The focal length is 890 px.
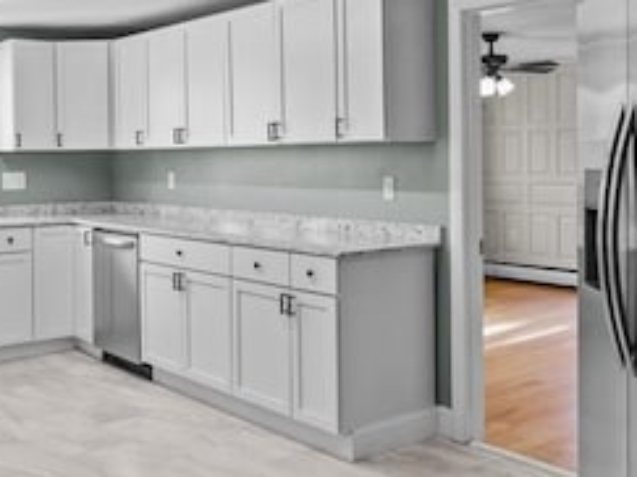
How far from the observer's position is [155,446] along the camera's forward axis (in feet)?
13.5

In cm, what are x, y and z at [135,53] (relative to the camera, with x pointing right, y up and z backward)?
(-124, 125, -585)

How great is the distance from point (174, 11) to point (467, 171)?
242 cm

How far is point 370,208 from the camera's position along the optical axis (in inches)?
182

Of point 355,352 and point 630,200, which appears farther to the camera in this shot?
point 355,352

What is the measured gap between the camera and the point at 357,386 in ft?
13.2

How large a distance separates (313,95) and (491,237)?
5.94m

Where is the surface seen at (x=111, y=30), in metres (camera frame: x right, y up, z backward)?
(-1.53, 1.53, -6.34)

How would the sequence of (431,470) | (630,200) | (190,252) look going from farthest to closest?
(190,252) > (431,470) > (630,200)

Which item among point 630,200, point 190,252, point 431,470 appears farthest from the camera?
point 190,252

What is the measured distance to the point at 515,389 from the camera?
17.1 ft

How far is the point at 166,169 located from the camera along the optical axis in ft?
20.3

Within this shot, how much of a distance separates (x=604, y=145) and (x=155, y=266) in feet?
10.1

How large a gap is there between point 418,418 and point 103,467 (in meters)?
1.46

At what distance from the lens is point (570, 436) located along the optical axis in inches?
172

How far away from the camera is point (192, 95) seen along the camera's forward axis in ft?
17.3

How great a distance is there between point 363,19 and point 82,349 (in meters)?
3.11

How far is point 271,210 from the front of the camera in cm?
529

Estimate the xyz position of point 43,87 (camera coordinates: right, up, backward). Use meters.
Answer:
(-1.89, 1.04, -5.92)

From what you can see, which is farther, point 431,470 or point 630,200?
point 431,470

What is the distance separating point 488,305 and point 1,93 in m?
4.53

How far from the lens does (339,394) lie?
3945 mm
